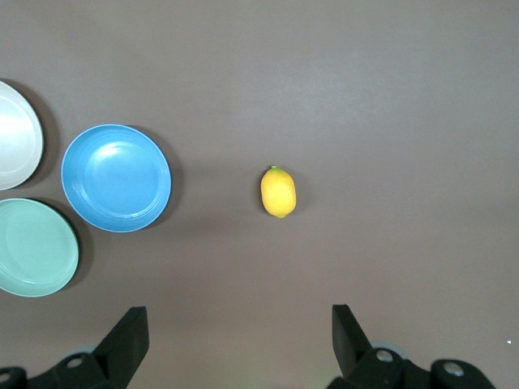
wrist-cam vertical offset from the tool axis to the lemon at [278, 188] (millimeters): up by 29
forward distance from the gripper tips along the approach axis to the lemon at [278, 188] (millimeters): 373
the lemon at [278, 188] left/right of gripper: right
